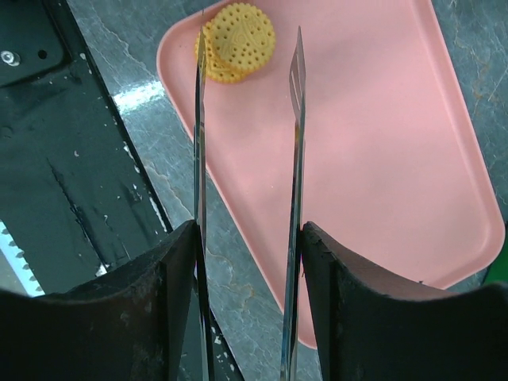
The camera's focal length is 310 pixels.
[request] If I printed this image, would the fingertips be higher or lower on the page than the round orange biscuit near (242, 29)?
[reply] lower
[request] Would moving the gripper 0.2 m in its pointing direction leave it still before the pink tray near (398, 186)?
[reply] nope
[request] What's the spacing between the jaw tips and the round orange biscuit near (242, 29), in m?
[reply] 0.152
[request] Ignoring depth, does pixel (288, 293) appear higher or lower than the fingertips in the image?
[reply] lower
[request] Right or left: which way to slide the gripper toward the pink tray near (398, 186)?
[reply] right
